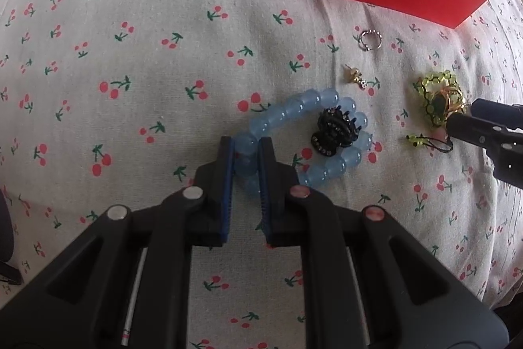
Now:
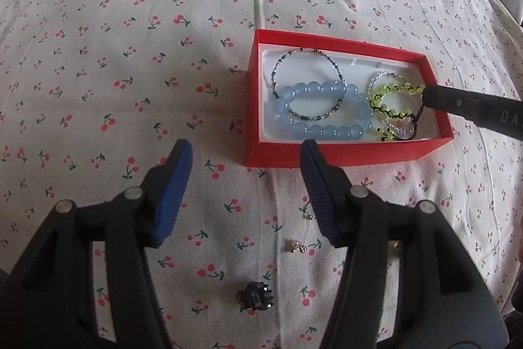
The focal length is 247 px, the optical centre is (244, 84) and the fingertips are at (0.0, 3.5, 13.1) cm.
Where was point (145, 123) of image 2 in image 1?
out of view
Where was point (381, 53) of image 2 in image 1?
out of view
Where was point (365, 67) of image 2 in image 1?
out of view
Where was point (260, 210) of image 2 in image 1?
[314, 27]
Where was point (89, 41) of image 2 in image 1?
out of view
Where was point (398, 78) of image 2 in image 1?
out of view
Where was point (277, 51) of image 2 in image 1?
out of view
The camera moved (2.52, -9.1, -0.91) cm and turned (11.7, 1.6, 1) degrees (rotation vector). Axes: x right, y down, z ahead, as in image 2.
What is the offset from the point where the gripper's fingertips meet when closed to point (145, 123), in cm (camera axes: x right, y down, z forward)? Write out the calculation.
Same point in image 1: out of view, so can't triangulate
Depth by eye ≈ 17.4 cm
Right of the camera ≈ -7.4 cm
Down from the camera ≈ 2.9 cm
Offset = (right, down, depth) - fingertips = (-7.4, 2.9, 17.4) - (0.0, 3.5, 13.1) = (-7.4, -0.6, 4.3) cm
Between the fingers? no
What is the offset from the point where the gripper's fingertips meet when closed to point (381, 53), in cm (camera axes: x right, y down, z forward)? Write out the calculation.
Same point in image 1: out of view, so can't triangulate
Depth by eye ≈ 18.6 cm
Right of the camera ≈ 11.7 cm
Down from the camera ≈ -2.7 cm
Offset = (right, down, depth) - fingertips = (11.7, -2.7, 18.6) - (0.0, 3.5, 13.1) = (11.7, -6.2, 5.5) cm
Between the fingers? no
